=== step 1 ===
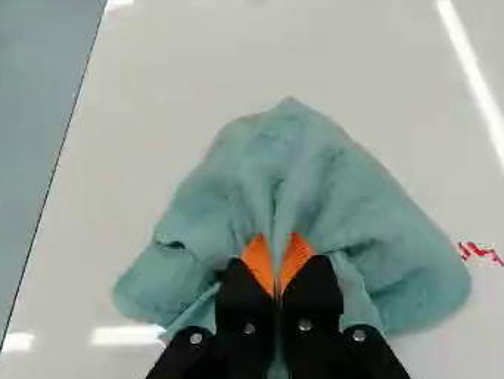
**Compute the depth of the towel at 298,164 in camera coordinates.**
18.4 cm, roughly.

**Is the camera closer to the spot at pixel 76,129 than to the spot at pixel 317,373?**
No.

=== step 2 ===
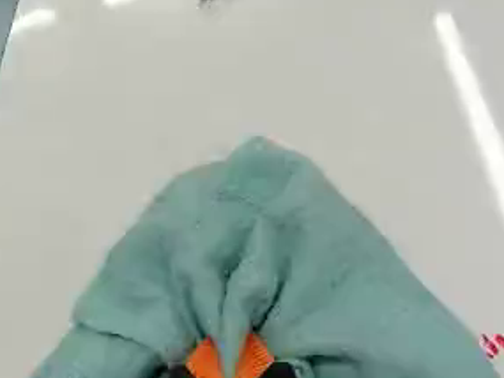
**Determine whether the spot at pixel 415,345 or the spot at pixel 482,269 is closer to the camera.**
The spot at pixel 415,345 is closer to the camera.

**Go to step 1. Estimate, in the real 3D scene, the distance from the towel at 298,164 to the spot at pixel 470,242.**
Looks like 12.1 cm.

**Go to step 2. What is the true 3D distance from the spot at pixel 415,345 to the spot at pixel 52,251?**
Approximately 20.6 cm.

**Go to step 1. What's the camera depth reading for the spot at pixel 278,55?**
Looks like 33.2 cm.

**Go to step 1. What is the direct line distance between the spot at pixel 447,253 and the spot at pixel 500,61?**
It comes to 19.3 cm.

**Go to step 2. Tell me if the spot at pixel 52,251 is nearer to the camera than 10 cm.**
No.

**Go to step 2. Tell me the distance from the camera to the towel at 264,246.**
Its depth is about 19.4 cm.

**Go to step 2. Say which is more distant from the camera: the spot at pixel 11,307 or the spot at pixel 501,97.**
I'd go with the spot at pixel 501,97.

